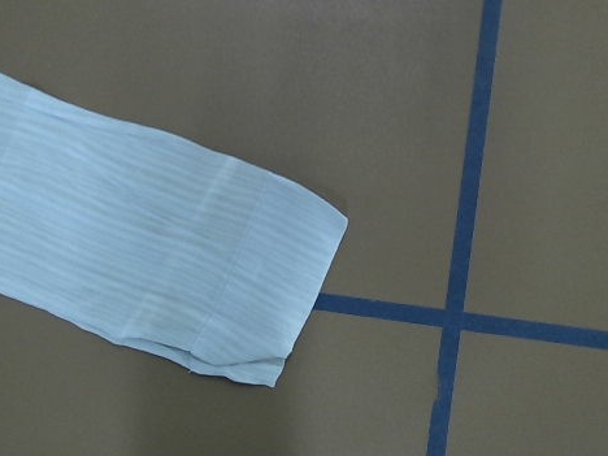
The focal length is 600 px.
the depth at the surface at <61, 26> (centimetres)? Around 34.2 cm.
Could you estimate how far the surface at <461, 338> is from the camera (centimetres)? Around 33.2 cm.
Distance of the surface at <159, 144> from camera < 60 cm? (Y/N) Y.
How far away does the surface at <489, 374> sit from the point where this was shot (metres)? Around 0.331 m.
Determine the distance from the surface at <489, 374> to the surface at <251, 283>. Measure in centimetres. Around 13.8 cm.
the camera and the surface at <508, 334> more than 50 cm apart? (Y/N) N.
